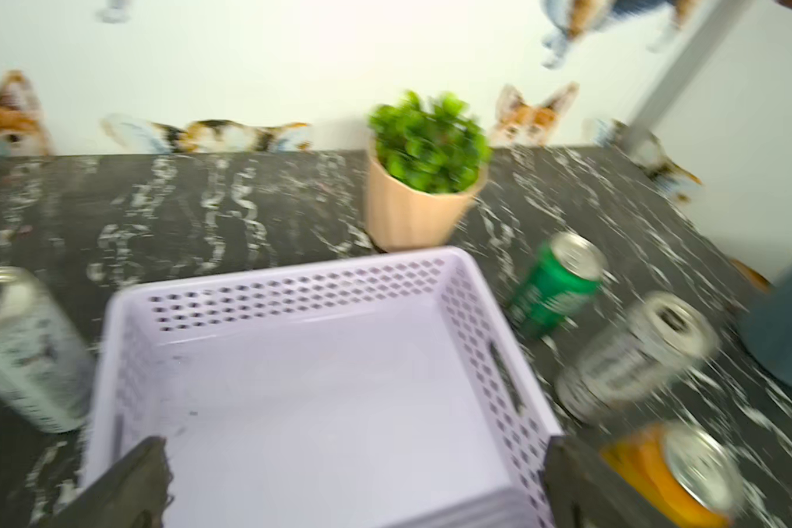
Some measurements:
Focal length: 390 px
- Find the depth of the silver can seen at (660, 341).
[A] 80 cm
[B] 50 cm
[C] 31 cm
- [C] 31 cm
- Could you tell me how long the silver can seen at (660, 341) is in the real world?
[A] 15 cm
[B] 40 cm
[C] 25 cm
- [A] 15 cm
